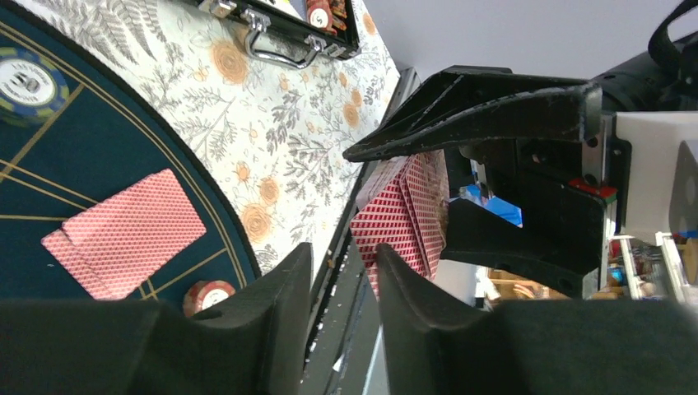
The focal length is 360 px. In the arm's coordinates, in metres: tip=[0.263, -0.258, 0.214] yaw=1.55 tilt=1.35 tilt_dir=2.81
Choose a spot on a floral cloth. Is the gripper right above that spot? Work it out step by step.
Floral cloth: at (267, 119)
Going straight down, the gripper lands at: (135, 274)
Error right in the picture ≈ 0.112 m
Error up in the picture ≈ 0.185 m
Picture right, in the arm's axes = (cos(yaw), sin(yaw)) = (cos(1.55), sin(1.55)) = (0.021, 1.000)
Picture up, in the arm's axes = (-sin(yaw), cos(yaw)) = (-1.000, 0.021)
Move = error right × picture right + error up × picture up = 0.112 × (0.021, 1.000) + 0.185 × (-1.000, 0.021) = (-0.183, 0.116) m
New position = tip + move = (0.263, -0.258) + (-0.183, 0.116) = (0.080, -0.142) m
Length of the move = √((-0.183)² + 0.116²) = 0.217 m
Lined up (within 0.02 m)? 0.217 ≥ 0.02, so no
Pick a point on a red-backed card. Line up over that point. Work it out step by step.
Red-backed card: at (134, 230)
Going straight down, the gripper lands at: (135, 274)
Error right in the picture ≈ -0.007 m
Error up in the picture ≈ 0.032 m
Picture right, in the arm's axes = (cos(yaw), sin(yaw)) = (cos(1.55), sin(1.55)) = (0.021, 1.000)
Picture up, in the arm's axes = (-sin(yaw), cos(yaw)) = (-1.000, 0.021)
Move = error right × picture right + error up × picture up = -0.007 × (0.021, 1.000) + 0.032 × (-1.000, 0.021) = (-0.032, -0.006) m
New position = tip + move = (0.263, -0.258) + (-0.032, -0.006) = (0.231, -0.264) m
Length of the move = √((-0.032)² + (-0.006)²) = 0.033 m
Already lined up (within 0.02 m)? 0.033 ≥ 0.02, so no
